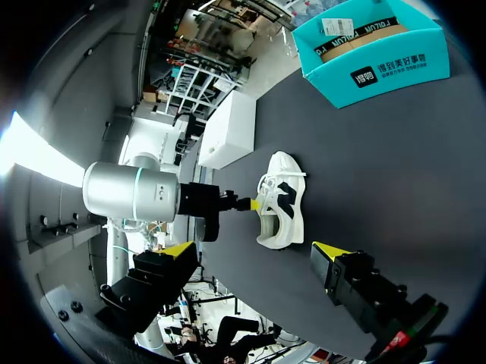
> Does the shoe at (281, 189) fit in 5.8 cm of space side to side? (Y/N)
N
> I'd like to know the distance between the white shoebox at (228, 136) and the teal box at (361, 77).
51.9 cm
